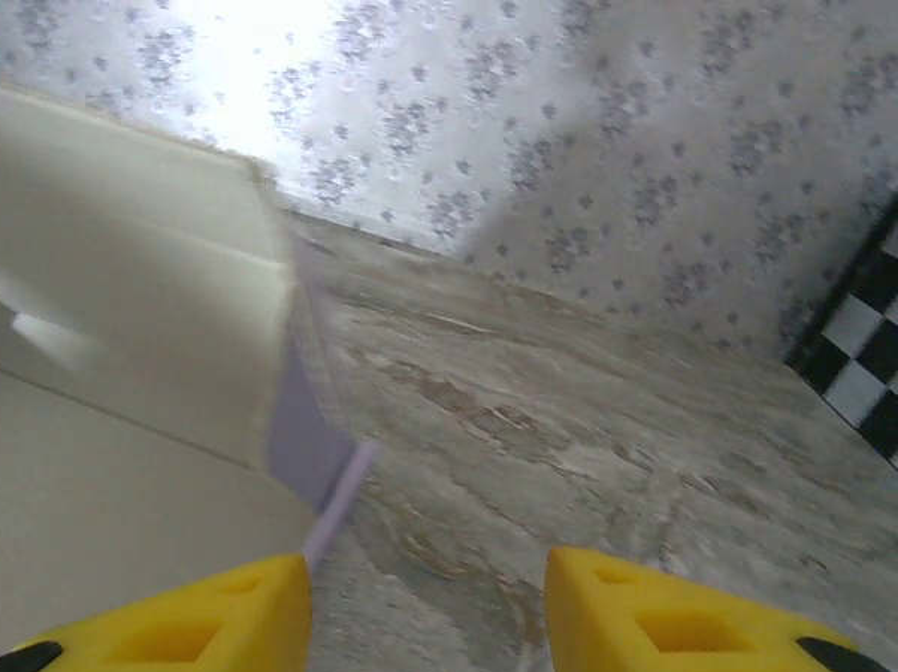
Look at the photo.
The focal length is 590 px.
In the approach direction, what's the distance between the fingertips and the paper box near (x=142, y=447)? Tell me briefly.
Still 15.2 centimeters.

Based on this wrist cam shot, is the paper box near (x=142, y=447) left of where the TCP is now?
Yes

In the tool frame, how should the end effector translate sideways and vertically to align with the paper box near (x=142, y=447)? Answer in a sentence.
It's 12.7 centimeters left and 7.6 centimeters down.

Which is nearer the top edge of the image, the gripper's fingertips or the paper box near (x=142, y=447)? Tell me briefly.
The paper box near (x=142, y=447) is closer to the top edge than the gripper's fingertips.

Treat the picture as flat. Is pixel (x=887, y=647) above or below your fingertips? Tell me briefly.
Pixel (x=887, y=647) appears below the fingertips in the picture.

